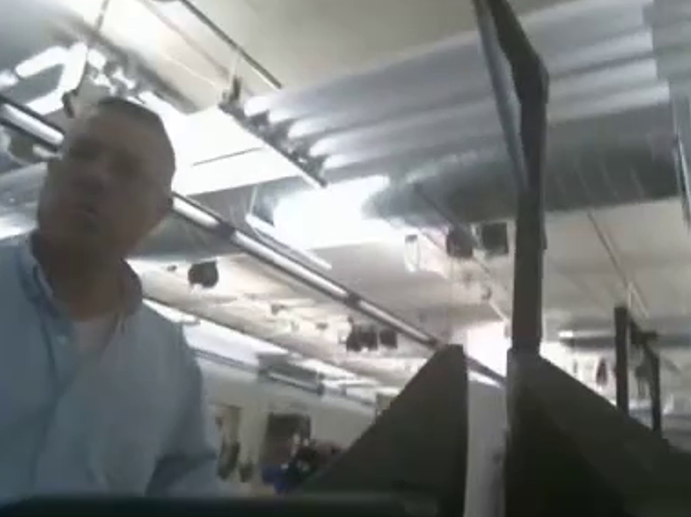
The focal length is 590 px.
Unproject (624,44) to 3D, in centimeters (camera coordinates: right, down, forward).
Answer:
(105.3, -81.1, 217.8)

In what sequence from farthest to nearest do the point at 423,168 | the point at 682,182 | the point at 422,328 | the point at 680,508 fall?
the point at 422,328
the point at 423,168
the point at 682,182
the point at 680,508

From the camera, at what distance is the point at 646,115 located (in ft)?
8.064

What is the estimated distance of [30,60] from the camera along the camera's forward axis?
3.333 m

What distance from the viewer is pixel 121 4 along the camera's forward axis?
10.152 ft

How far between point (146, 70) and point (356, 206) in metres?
1.351

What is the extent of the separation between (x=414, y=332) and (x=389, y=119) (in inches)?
94.88

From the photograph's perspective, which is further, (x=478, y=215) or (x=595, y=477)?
(x=478, y=215)

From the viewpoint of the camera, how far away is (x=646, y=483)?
60 millimetres

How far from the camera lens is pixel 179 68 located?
3419 mm

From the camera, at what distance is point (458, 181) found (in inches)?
126.87

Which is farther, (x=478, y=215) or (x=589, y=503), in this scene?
(x=478, y=215)

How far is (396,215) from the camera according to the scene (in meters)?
3.646

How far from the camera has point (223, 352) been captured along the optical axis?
4.941 meters

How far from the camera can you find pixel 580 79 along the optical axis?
2383mm

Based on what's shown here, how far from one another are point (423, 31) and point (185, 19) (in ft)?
3.985

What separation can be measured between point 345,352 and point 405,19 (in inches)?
114.35

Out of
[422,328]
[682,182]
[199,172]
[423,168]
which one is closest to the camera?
[682,182]

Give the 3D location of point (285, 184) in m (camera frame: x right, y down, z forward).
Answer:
(-0.346, -0.438, 3.678)

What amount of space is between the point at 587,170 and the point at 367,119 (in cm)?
111.1

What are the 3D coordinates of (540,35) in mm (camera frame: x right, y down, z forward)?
(749, -856, 2252)

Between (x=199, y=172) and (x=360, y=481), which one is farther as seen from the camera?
(x=199, y=172)

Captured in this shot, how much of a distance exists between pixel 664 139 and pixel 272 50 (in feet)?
6.576
